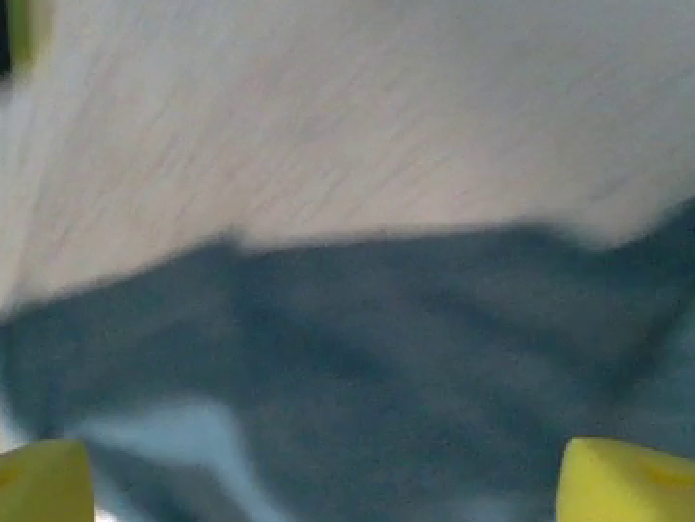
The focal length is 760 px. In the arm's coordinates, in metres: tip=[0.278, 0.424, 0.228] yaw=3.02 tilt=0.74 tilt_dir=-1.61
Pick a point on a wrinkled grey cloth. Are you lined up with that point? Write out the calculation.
Wrinkled grey cloth: at (337, 424)
Going straight down, the gripper lands at: (358, 435)
Gap right in the image ≈ -0.008 m
Gap up in the image ≈ 0.004 m
Image right, in the arm's axes = (cos(yaw), sin(yaw)) = (cos(3.02), sin(3.02)) = (-0.993, 0.121)
Image up, in the arm's axes = (-sin(yaw), cos(yaw)) = (-0.121, -0.993)
Move = gap right × image right + gap up × image up = -0.008 × (-0.993, 0.121) + 0.004 × (-0.121, -0.993) = (0.007, -0.005) m
New position = tip + move = (0.278, 0.424) + (0.007, -0.005) = (0.285, 0.419) m
Length of the move = √(0.007² + (-0.005)²) = 0.009 m
Lined up (within 0.02 m)? 0.009 < 0.02, so yes
